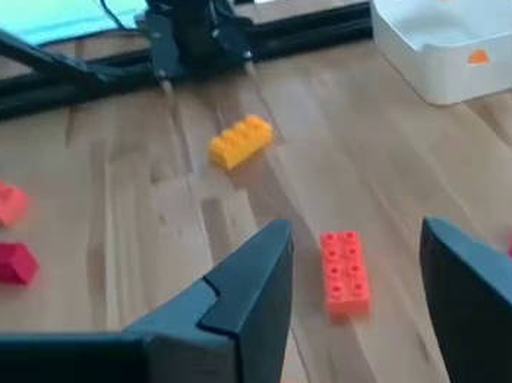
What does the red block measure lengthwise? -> Approx. 6.8 centimetres
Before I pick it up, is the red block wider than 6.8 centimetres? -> No
